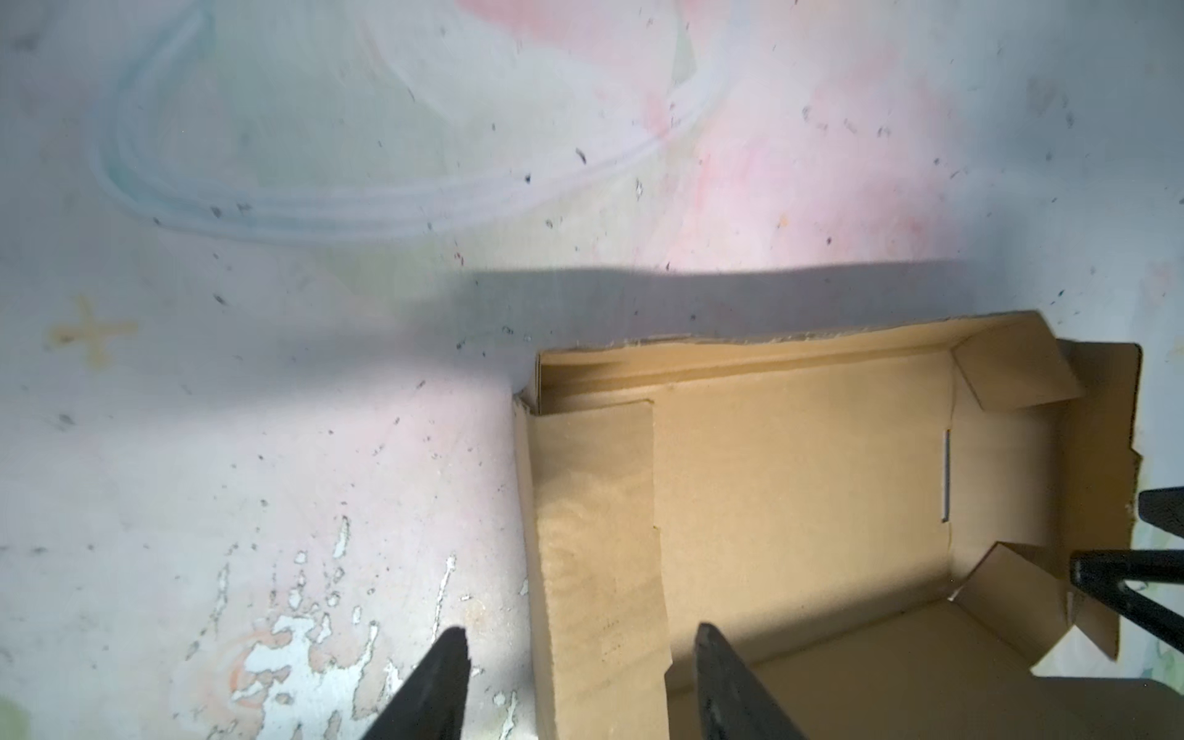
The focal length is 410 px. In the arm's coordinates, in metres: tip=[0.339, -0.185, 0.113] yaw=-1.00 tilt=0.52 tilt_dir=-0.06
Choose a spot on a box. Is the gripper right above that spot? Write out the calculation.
Box: pixel (848, 494)
Where the gripper would land: (509, 501)
Offset right in the image ≈ 0.199 m
Offset up in the image ≈ -0.014 m
Image right, in the arm's axes = (cos(yaw), sin(yaw)) = (cos(-1.00), sin(-1.00)) = (0.540, -0.841)
Image up, in the arm's axes = (-sin(yaw), cos(yaw)) = (0.841, 0.540)
Move = offset right × image right + offset up × image up = 0.199 × (0.540, -0.841) + (-0.014) × (0.841, 0.540) = (0.096, -0.175) m
Target = tip + move = (0.339, -0.185) + (0.096, -0.175) = (0.435, -0.360) m
Length of the move = √(0.096² + (-0.175)²) = 0.200 m
Lined up (within 0.02 m)? 0.200 ≥ 0.02, so no
